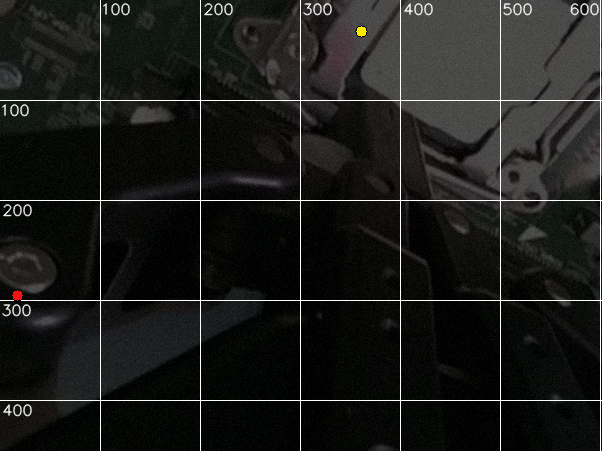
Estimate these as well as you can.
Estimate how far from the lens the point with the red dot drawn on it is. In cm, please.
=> 7.0 cm
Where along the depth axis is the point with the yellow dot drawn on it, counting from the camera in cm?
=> 17.9 cm
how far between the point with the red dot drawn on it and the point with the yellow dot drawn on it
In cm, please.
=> 13.0 cm
